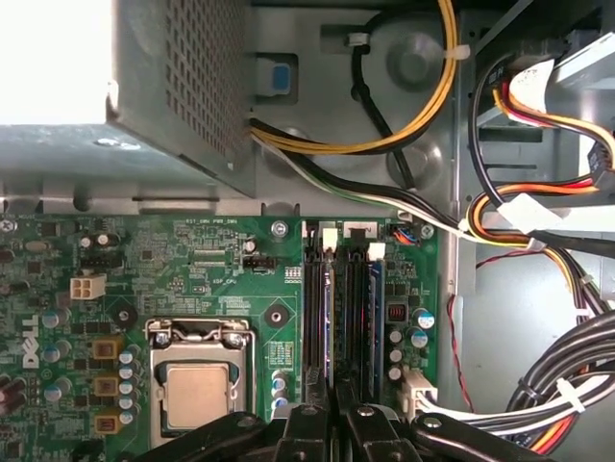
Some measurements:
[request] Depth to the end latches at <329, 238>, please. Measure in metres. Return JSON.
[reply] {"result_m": 0.171}
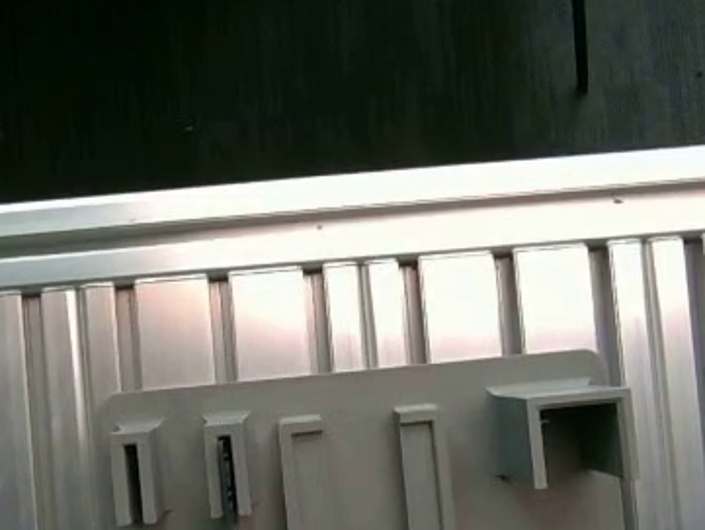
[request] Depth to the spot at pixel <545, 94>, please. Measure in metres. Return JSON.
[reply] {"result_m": 1.241}
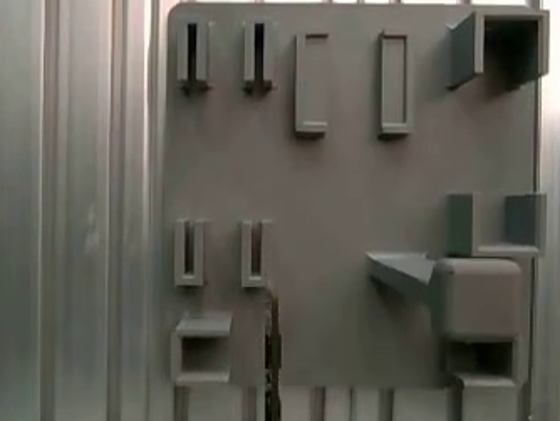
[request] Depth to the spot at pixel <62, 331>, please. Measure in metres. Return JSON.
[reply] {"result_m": 0.377}
